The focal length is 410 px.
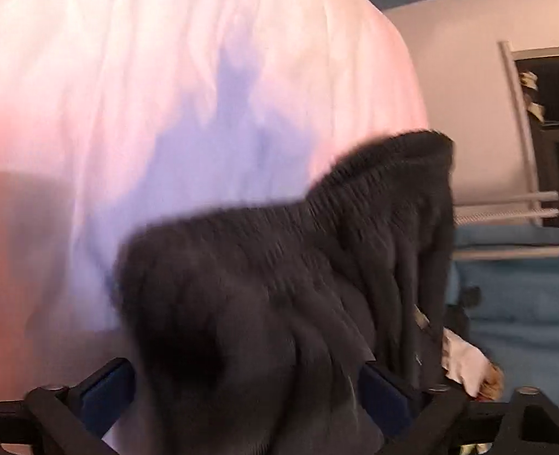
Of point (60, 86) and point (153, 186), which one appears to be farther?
point (153, 186)

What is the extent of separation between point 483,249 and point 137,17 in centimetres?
118.0

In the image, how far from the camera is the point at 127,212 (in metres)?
0.152

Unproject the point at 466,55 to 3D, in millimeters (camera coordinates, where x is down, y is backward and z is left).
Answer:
(-693, -1409, -747)

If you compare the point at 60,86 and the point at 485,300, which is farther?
the point at 485,300

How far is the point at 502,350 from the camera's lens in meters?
1.361

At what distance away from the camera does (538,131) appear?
1.369 meters

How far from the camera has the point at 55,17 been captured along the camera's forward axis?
4.66 inches

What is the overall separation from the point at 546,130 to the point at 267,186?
5.236 feet

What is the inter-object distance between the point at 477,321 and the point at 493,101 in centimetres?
83.7

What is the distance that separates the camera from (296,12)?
0.275m

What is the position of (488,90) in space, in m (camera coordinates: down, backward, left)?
(-0.543, -1.383, -0.809)

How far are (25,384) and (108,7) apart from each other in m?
0.145

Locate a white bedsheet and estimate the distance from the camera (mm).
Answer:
(43, 81), 117 mm

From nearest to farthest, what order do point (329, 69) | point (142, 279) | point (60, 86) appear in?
point (60, 86)
point (142, 279)
point (329, 69)

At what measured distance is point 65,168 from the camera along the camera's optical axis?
126 mm

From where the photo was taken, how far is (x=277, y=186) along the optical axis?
0.238 meters

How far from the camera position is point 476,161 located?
1.429 metres
